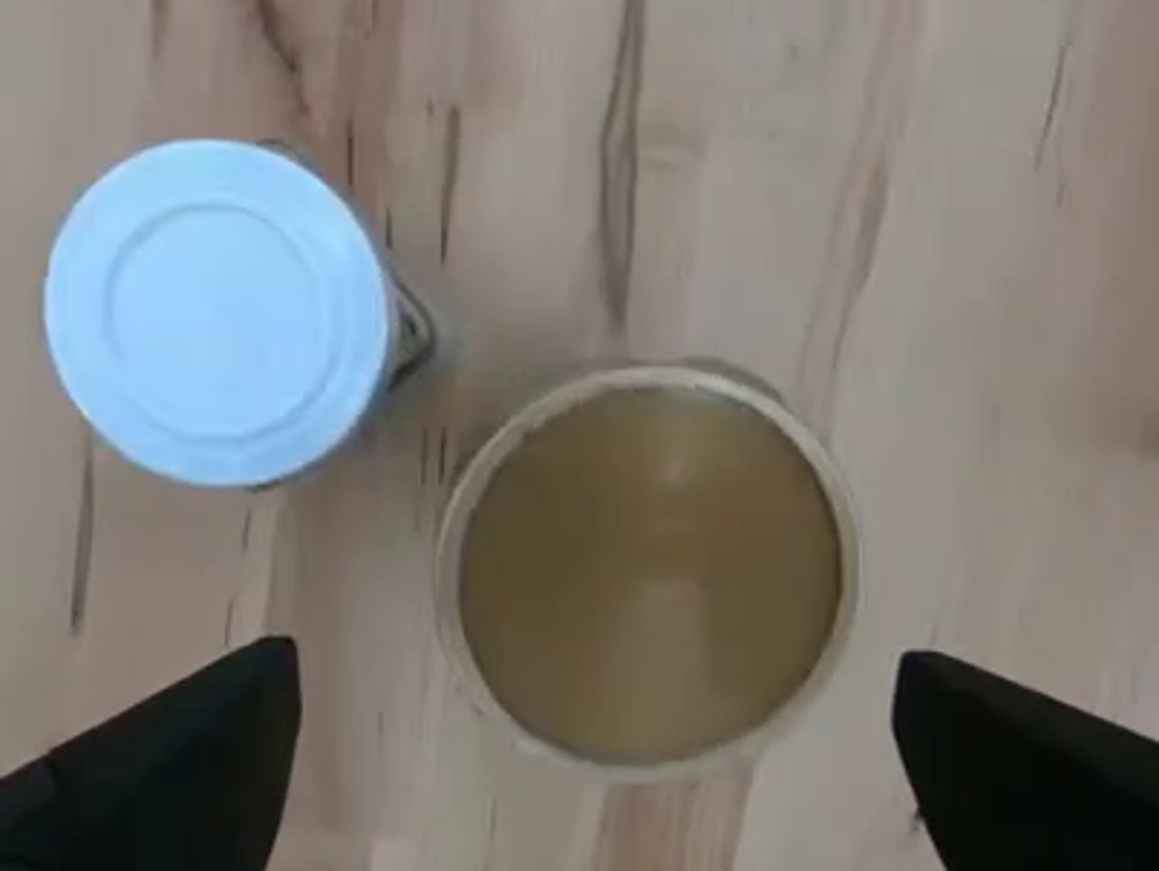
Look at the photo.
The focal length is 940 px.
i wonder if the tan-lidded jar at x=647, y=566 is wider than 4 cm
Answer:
yes
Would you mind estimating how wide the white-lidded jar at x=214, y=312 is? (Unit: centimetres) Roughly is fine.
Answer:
4 cm
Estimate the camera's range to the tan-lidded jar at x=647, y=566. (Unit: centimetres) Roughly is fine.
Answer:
13 cm
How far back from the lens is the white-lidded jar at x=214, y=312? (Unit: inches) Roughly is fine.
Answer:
5 in
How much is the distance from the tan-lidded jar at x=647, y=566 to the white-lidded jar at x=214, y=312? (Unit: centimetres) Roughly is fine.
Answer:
7 cm
